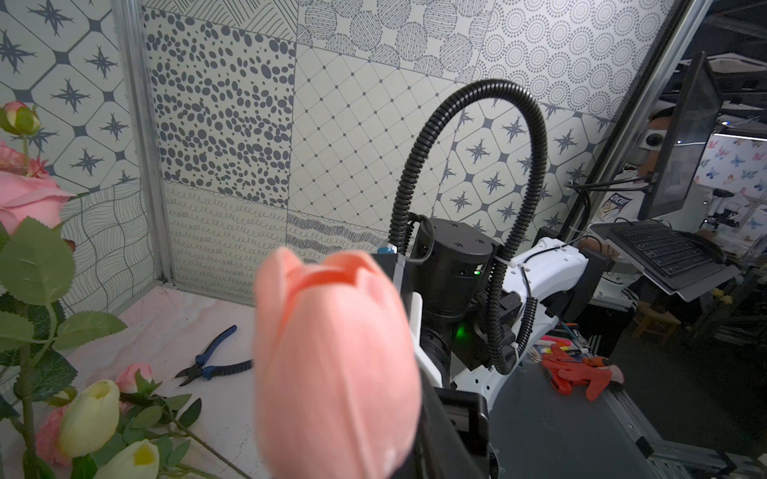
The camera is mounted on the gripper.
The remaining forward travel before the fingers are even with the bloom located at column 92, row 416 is 5.7 centimetres.
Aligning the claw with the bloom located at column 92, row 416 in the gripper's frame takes 21.1 centimetres to the left and 11.5 centimetres down.
